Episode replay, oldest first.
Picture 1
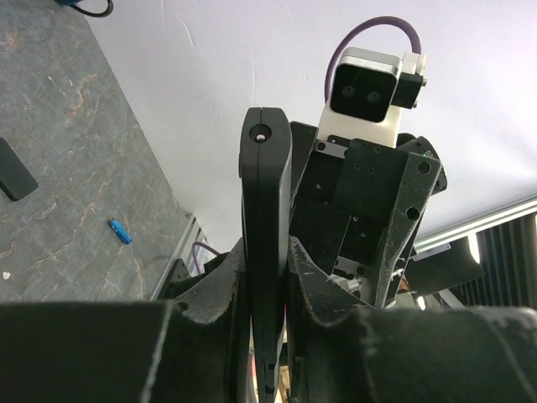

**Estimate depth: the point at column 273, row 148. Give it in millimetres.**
About 83 mm.

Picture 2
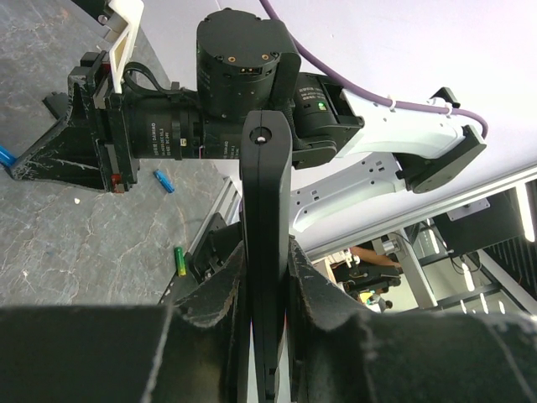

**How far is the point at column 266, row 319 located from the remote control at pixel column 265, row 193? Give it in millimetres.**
Somewhere around 50 mm.

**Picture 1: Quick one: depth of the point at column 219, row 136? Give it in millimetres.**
That's 742 mm.

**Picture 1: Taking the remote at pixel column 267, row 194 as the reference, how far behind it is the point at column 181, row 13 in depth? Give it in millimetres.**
Roughly 573 mm.

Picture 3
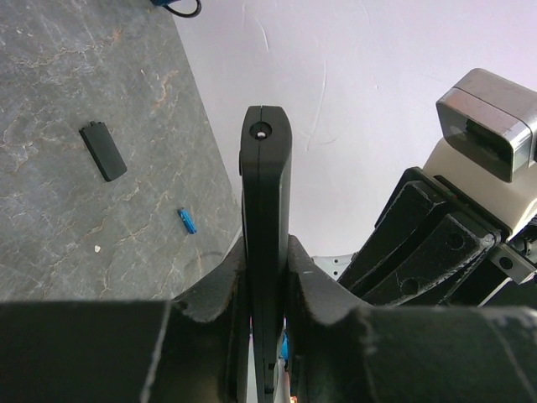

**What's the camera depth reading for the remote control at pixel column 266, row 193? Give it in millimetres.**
It's 82 mm away.

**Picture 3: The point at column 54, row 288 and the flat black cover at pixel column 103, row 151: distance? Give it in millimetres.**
It comes to 147 mm.

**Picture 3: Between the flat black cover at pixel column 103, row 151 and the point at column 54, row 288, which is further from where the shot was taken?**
The flat black cover at pixel column 103, row 151, it's more distant.

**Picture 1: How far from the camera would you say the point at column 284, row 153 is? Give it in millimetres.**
82 mm from the camera.

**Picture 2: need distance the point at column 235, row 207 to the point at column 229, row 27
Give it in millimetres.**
About 624 mm apart.

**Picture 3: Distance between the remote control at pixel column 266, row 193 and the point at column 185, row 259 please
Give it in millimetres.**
That's roughly 396 mm.

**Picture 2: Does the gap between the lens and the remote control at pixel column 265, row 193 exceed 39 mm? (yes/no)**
Yes.

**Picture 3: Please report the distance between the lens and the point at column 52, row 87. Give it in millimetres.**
Depth: 293 mm.

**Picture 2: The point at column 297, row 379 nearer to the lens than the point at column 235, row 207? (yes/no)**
Yes.

